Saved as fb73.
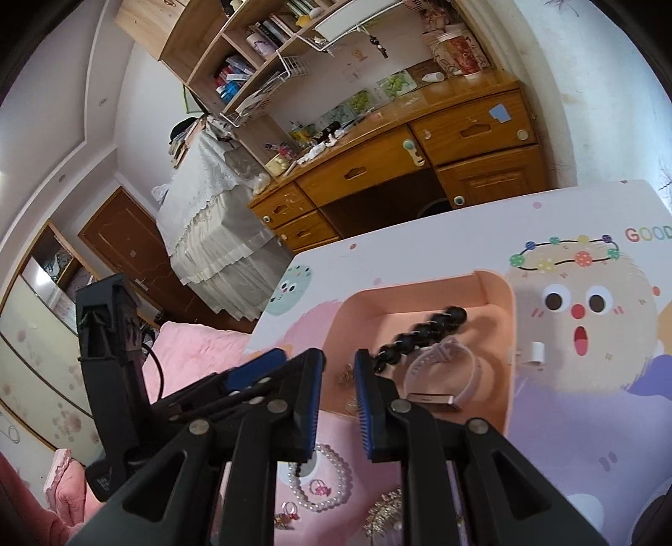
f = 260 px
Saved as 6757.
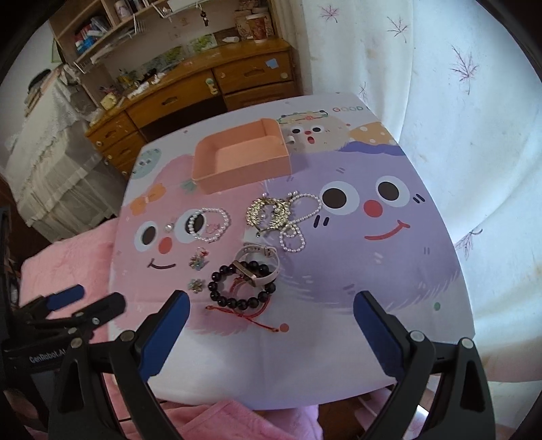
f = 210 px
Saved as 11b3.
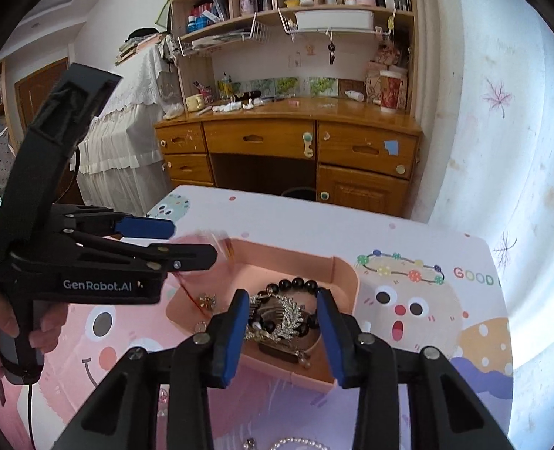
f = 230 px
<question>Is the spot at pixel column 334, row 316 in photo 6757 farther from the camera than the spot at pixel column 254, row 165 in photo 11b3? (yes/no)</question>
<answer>no</answer>
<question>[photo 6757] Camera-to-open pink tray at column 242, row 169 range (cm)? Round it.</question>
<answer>34 cm</answer>
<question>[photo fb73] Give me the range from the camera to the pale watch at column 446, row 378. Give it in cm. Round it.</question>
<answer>20 cm</answer>
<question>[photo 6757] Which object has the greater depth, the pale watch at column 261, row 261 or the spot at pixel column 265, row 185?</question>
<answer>the spot at pixel column 265, row 185</answer>
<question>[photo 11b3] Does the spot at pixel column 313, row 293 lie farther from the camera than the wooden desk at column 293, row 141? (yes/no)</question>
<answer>no</answer>
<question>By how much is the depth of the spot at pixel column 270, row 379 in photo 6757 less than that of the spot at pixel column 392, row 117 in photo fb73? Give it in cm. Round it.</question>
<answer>40 cm</answer>
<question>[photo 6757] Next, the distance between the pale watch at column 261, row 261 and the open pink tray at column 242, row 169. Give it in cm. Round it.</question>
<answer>16 cm</answer>
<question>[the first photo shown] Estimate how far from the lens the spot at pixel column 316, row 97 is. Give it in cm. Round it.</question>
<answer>104 cm</answer>
